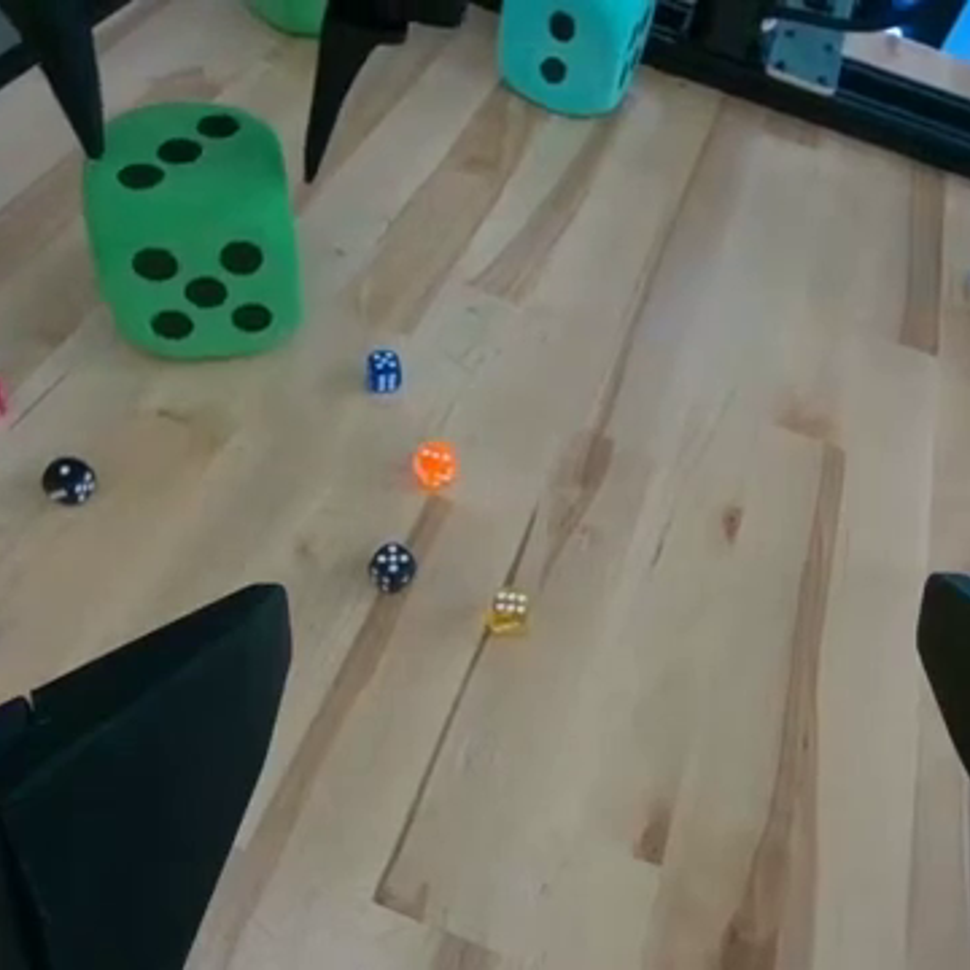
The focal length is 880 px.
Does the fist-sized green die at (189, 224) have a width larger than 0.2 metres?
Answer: No.
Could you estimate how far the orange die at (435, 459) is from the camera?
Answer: Maybe 0.369 metres.
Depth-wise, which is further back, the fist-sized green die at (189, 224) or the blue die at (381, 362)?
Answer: Looks like the blue die.
